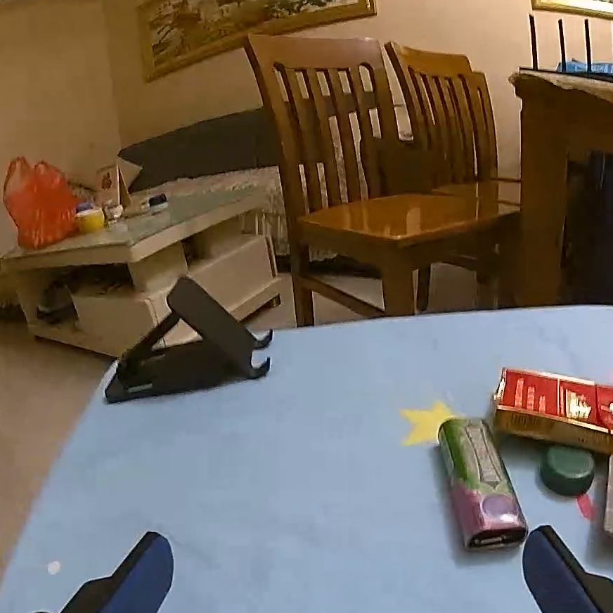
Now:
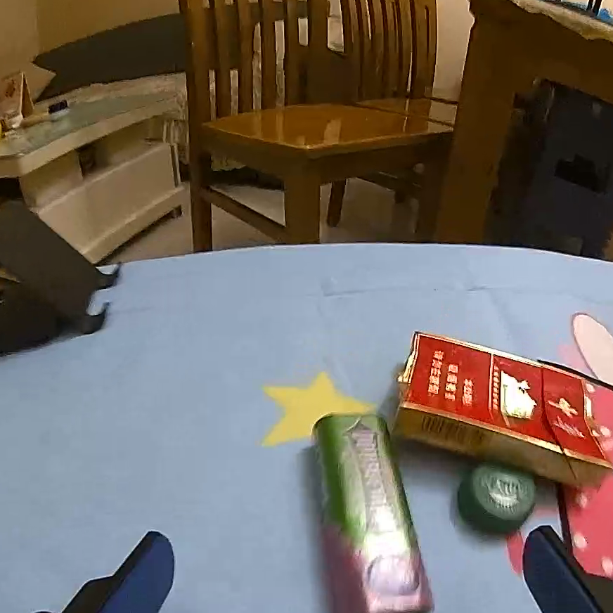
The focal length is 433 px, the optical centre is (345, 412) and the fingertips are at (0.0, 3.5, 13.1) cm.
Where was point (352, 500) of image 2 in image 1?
[469, 464]
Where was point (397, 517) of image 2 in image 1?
[500, 475]
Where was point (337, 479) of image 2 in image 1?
[458, 454]
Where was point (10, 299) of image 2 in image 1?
[176, 352]
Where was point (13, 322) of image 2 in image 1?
[181, 368]
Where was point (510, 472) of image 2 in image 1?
[575, 450]
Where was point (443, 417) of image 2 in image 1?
[525, 414]
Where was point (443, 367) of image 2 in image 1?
[524, 389]
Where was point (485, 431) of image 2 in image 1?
[554, 421]
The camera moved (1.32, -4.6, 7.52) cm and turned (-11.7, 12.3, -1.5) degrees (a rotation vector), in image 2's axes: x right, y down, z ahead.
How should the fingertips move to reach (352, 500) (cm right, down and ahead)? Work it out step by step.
Match in image 1: (469, 464)
Lens distortion: small
Without the rotation = (469, 464) rotated by (11.7, -12.3, 1.5) degrees = (372, 377)
Parallax in y = 377 - 500 = -123 px
Pixels from centre = 377 - 412 = -35 px
Depth = (focal length * move down - pixels from centre * move ahead) / parallax = (433 * (-4.6) - (-35) * 7.52) / (-123) = (-1991.8 - (-263.2)) / (-123) = -1728.6 / (-123) = 14.1 cm
Right of the camera = (x - centre x) * depth / focal length = (352 - 345) * 14.1 / 433 = 0.2 cm
Down from the camera = (y - centre y) * depth / focal length = (500 - 412) * 14.1 / 433 = 2.9 cm
From the fingertips = (right, down, depth) - fingertips = (0.2, 2.9, 14.1) - (0.0, 3.5, 13.1) = (0.2, -0.6, 1.0) cm
Between the fingers? maybe
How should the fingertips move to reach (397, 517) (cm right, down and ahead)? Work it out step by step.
Match in image 1: (500, 475)
Lens distortion: small
Without the rotation = (500, 475) rotated by (11.7, -12.3, 1.5) degrees = (400, 387)
Parallax in y = 387 - 517 = -130 px
Pixels from centre = 387 - 412 = -25 px
Depth = (focal length * move down - pixels from centre * move ahead) / parallax = (433 * (-4.6) - (-25) * 7.52) / (-130) = (-1991.8 - (-188)) / (-130) = -1803.8 / (-130) = 13.9 cm
Right of the camera = (x - centre x) * depth / focal length = (397 - 345) * 13.9 / 433 = 1.7 cm
Down from the camera = (y - centre y) * depth / focal length = (517 - 412) * 13.9 / 433 = 3.4 cm
From the fingertips = (right, down, depth) - fingertips = (1.7, 3.4, 13.9) - (0.0, 3.5, 13.1) = (1.7, -0.1, 0.8) cm
Between the fingers? maybe
